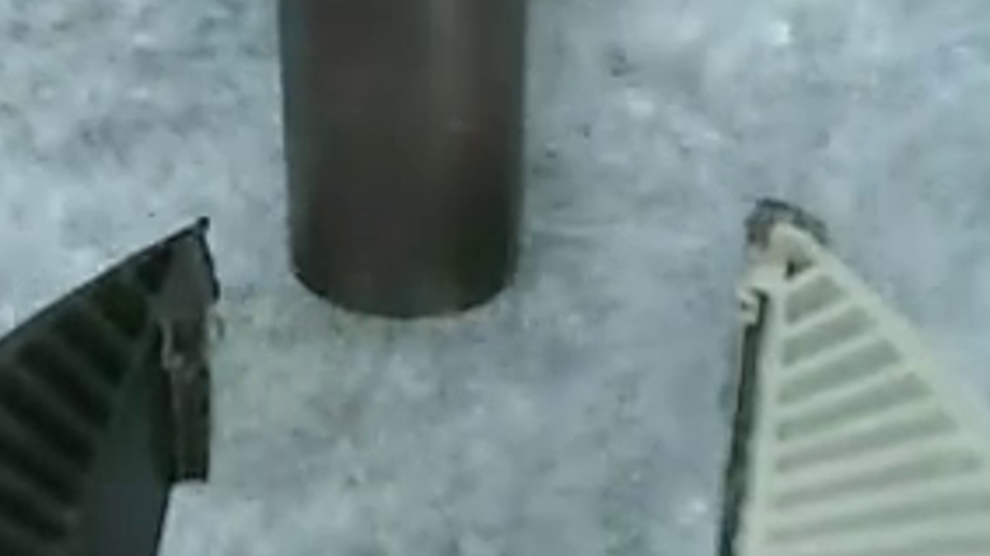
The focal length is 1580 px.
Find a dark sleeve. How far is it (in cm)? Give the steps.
Location: (404, 54)
Opposite edges: (281, 54), (526, 54)
Span in the image = 526 − 281 = 245 px
Physical span ≈ 1.7 cm
Depth = focal length × physical span / span in the image = 1580 × 1.7 / 245 = 11.0 cm
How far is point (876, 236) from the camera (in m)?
0.12
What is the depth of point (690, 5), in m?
0.12
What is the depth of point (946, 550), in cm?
8.9
